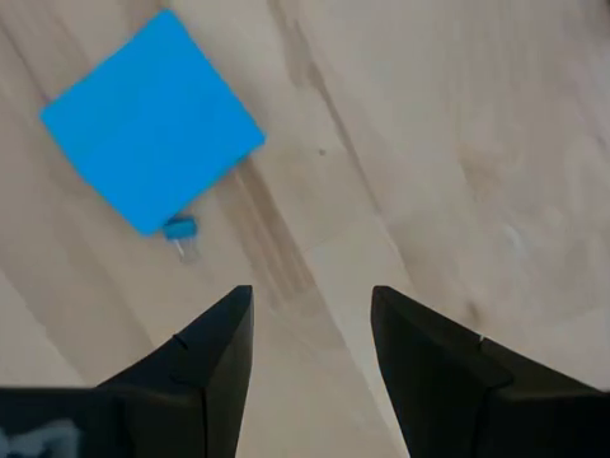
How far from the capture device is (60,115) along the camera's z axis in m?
0.175

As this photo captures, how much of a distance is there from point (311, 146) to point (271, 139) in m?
0.021

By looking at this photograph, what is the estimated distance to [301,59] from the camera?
0.652ft

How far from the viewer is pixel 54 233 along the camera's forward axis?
199 mm

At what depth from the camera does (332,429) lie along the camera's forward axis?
26.0 centimetres

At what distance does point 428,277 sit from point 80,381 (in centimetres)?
20.9

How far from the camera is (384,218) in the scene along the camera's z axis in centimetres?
22.8

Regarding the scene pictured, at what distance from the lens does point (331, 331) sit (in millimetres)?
242

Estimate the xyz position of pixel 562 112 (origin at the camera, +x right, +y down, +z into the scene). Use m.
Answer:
(0.137, -0.062, 0.231)

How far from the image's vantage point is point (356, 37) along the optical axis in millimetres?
201

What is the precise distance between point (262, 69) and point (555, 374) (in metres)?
0.175

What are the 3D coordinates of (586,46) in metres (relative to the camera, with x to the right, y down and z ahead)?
(0.144, -0.094, 0.222)

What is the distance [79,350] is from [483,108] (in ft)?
0.837

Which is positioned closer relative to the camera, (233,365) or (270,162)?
(233,365)

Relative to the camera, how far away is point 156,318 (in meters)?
0.221

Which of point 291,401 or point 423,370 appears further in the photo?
point 291,401

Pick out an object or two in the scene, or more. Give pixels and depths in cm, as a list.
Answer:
- small blue clip (181, 232): 20.6 cm

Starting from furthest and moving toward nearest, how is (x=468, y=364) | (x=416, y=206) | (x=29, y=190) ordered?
(x=416, y=206), (x=29, y=190), (x=468, y=364)
